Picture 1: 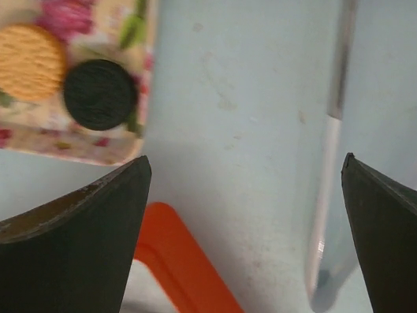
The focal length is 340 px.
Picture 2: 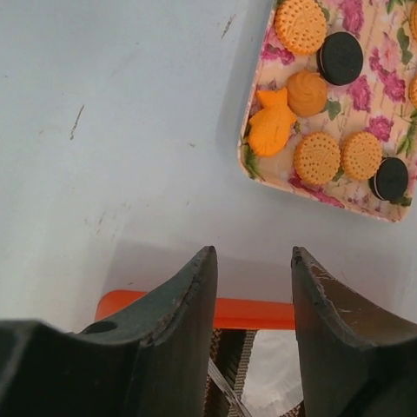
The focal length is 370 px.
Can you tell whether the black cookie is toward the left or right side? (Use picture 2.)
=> right
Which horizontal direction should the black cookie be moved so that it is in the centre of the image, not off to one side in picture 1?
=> right
